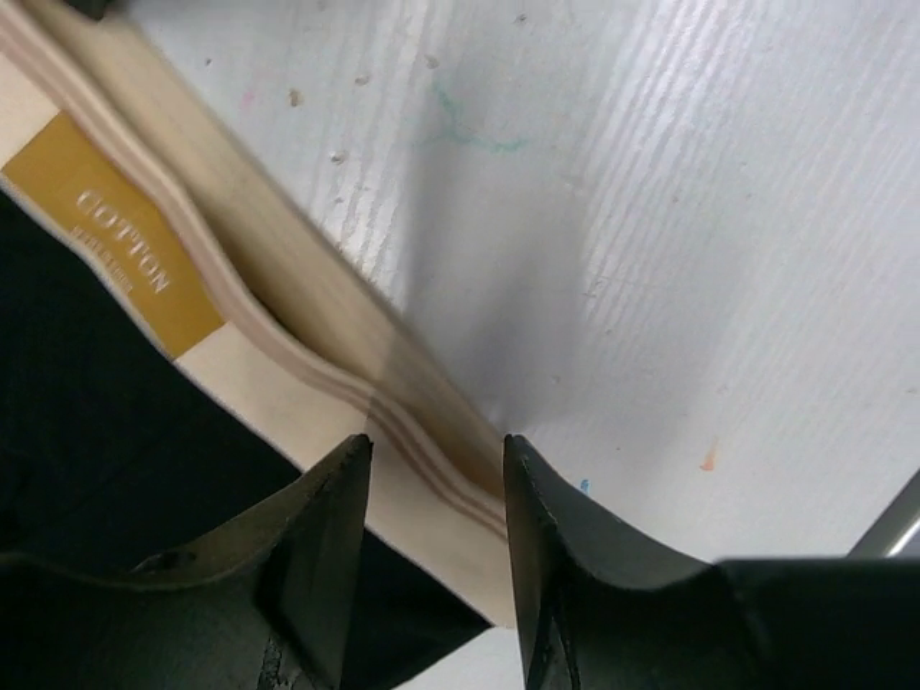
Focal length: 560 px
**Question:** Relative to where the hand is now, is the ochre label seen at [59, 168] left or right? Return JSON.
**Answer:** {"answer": "left"}

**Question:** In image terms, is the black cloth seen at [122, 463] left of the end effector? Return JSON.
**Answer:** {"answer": true}

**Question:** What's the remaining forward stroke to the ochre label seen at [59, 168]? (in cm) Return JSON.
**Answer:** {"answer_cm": 3.1}

